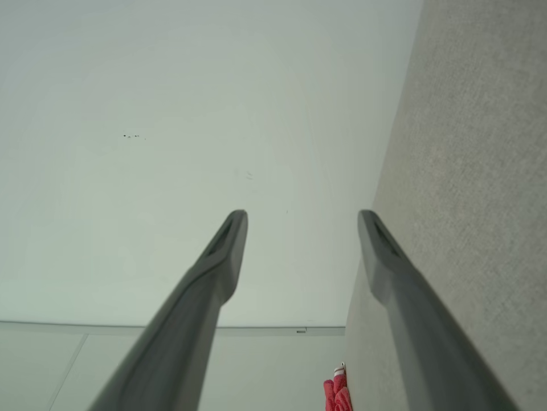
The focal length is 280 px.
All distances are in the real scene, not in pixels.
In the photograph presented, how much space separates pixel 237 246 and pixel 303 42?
1.645 feet

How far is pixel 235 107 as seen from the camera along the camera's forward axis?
0.573 meters

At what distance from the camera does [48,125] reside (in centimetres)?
63.7

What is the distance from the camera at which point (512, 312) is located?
0.495 feet

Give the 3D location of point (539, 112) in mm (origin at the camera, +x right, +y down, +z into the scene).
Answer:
(143, -50, 133)

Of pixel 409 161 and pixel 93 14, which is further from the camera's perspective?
pixel 93 14

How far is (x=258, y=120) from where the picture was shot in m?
0.584

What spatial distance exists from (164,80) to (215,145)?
6.21 inches

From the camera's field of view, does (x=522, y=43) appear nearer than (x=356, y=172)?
Yes

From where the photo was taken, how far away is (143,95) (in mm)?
580

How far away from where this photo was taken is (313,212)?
2.338 ft

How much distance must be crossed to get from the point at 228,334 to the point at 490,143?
3.533 ft

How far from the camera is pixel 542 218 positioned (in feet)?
0.434

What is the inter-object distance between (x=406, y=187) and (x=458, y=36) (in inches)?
6.03

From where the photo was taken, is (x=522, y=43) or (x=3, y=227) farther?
(x=3, y=227)

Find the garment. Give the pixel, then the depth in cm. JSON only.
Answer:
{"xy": [337, 394], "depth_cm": 60.8}

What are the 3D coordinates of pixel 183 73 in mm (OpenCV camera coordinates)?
(-173, -254, 547)

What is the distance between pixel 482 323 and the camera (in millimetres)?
174
